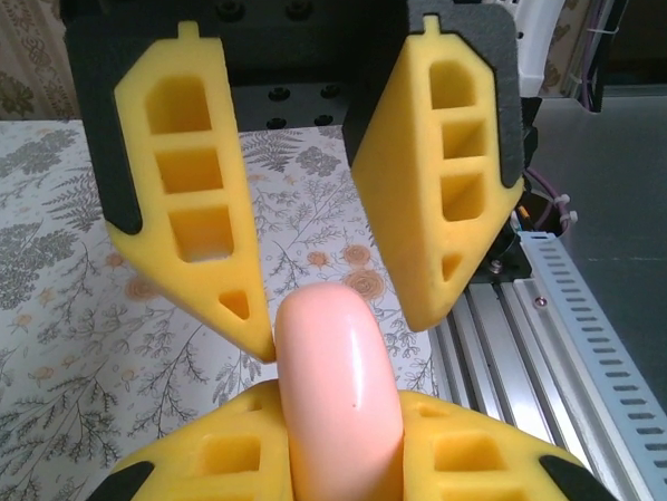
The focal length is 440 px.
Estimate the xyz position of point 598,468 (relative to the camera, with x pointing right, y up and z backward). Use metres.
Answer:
(0.174, -0.143, -0.280)

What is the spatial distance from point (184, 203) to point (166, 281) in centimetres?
1.5

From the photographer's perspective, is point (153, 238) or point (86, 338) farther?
point (86, 338)

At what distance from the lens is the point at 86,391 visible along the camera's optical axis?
0.329 metres

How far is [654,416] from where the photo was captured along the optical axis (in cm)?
30.4

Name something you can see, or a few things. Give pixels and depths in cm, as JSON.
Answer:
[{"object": "pink case", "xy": [337, 363], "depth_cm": 7.1}]

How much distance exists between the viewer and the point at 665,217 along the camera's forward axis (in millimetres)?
471

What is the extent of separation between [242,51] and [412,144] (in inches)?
2.11

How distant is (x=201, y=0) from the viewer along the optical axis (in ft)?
0.268

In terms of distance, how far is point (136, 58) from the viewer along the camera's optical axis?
3.04 inches

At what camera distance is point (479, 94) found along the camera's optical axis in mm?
93

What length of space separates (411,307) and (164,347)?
0.306 m

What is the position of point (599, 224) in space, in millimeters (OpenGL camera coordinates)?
(289, 28, -464)

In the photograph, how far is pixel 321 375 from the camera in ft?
0.228

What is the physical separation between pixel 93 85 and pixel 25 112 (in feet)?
2.680

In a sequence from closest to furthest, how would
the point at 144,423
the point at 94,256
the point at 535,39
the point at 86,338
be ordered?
the point at 144,423 < the point at 535,39 < the point at 86,338 < the point at 94,256

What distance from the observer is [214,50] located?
81 millimetres

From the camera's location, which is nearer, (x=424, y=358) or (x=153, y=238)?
(x=153, y=238)
